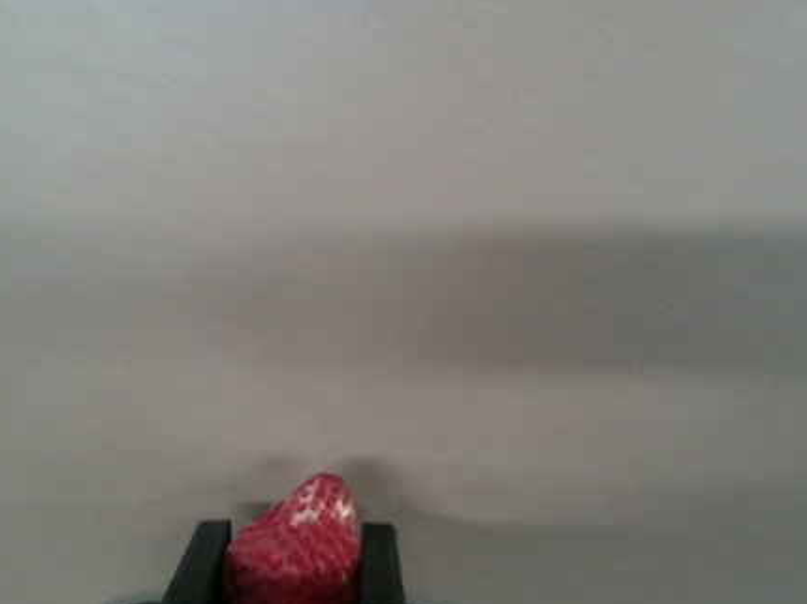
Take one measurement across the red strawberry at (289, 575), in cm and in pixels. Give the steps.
Physical span ≈ 2.6 cm
Edge pixels: (224, 575), (356, 575)
Span in pixels = 356 − 224 = 132 px
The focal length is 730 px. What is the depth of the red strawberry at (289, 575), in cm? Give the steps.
Depth = focal length × physical span ÷ span in pixels = 730 × 2.6 ÷ 132 = 14.4 cm
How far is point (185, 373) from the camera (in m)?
0.17
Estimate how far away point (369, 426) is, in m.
0.17
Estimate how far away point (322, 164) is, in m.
0.15
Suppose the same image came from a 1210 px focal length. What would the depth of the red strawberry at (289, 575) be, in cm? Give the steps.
Depth = focal length × physical span ÷ span in pixels = 1210 × 2.6 ÷ 132 = 23.8 cm
